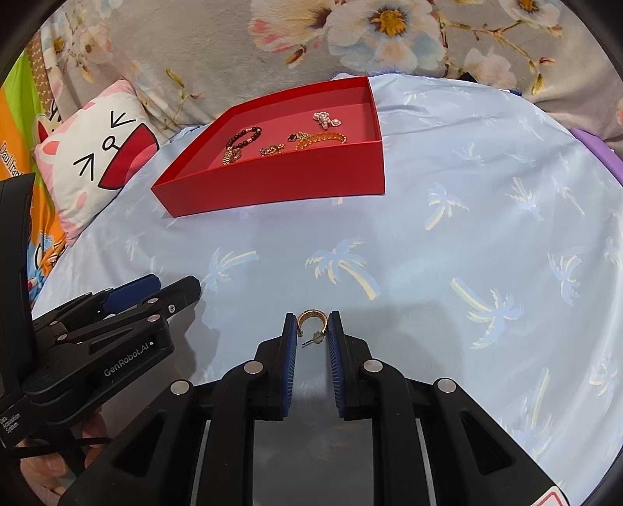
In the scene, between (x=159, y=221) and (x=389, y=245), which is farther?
(x=159, y=221)

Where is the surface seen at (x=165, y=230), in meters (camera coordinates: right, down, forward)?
(-0.170, -0.036, 0.239)

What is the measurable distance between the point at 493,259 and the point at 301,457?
0.161m

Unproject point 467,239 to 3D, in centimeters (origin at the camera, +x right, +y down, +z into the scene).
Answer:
(10.5, -1.5, 14.0)

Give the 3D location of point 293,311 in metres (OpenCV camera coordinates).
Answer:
(-0.012, 0.030, 0.140)

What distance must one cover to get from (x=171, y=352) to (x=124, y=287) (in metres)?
0.095

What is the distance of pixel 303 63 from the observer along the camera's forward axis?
0.365 meters

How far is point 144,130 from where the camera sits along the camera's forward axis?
0.418 metres

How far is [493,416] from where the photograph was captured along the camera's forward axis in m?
0.073

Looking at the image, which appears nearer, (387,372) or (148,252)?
(387,372)

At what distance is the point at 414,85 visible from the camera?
30.1 centimetres

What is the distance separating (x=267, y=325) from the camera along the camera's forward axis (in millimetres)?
137

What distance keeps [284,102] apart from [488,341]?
0.413 meters

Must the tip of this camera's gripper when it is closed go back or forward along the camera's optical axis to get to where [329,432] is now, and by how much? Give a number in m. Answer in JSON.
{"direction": "back", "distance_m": 0.036}

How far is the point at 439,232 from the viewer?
5.92 inches

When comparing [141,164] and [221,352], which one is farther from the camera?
[141,164]

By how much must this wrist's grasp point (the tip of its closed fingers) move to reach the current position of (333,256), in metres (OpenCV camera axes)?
(0.013, -0.040, 0.030)

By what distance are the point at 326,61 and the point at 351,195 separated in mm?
380

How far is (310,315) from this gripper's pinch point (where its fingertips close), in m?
0.009

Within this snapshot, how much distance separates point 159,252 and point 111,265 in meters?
0.104

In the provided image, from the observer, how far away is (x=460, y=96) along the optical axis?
0.254 metres

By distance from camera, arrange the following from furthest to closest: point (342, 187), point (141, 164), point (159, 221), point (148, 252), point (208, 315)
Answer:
point (141, 164)
point (159, 221)
point (148, 252)
point (342, 187)
point (208, 315)

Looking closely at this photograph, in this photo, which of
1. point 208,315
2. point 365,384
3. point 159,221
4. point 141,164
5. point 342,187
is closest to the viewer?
point 365,384

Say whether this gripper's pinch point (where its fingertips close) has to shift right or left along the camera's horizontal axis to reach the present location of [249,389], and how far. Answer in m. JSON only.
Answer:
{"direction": "left", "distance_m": 0.021}

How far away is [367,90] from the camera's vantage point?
11.63 inches

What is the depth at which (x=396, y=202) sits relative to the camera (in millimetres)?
179

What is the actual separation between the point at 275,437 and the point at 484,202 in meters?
0.218
